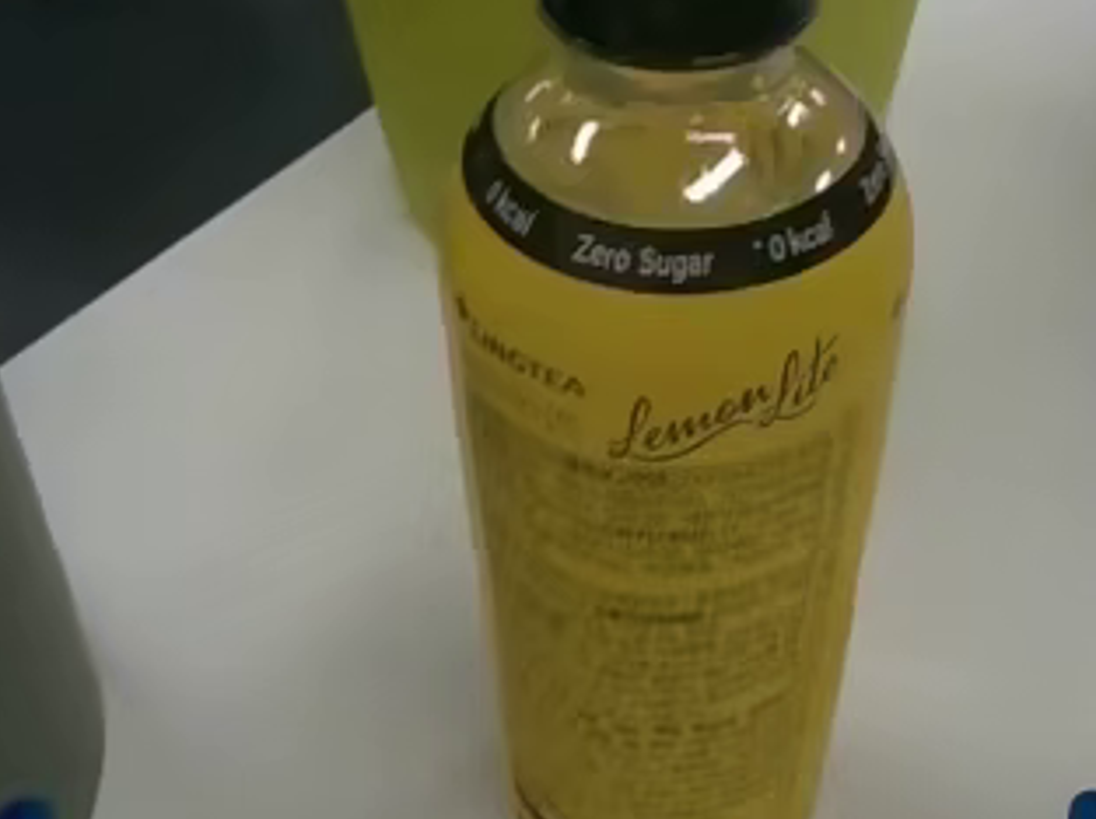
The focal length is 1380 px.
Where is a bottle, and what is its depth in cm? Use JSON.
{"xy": [674, 302], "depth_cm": 15.7}
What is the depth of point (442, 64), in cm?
36.3
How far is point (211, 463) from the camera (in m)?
0.364
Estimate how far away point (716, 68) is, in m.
0.149
